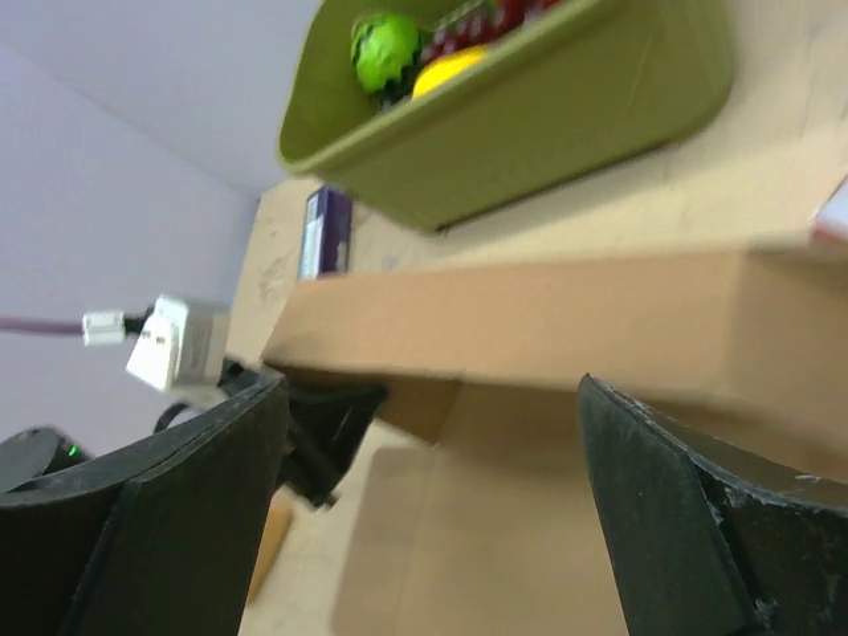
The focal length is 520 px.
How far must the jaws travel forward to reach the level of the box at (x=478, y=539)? ~4 cm
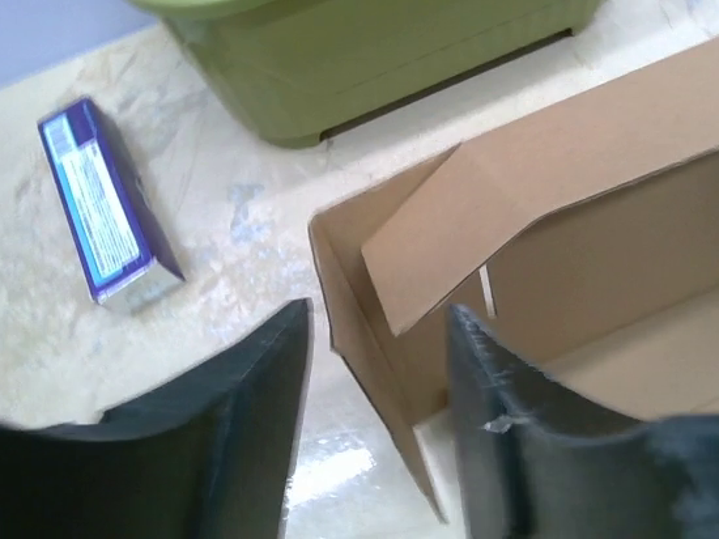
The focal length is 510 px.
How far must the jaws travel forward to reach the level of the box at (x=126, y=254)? ~14 cm
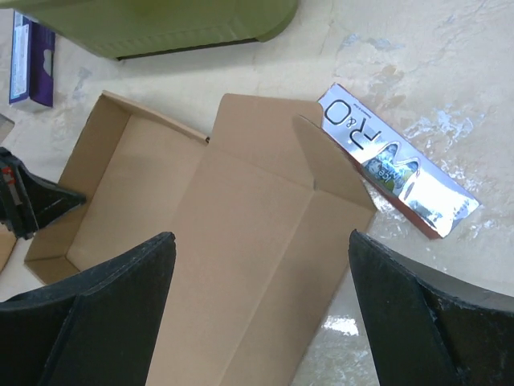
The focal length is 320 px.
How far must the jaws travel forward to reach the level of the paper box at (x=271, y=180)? ~14 cm
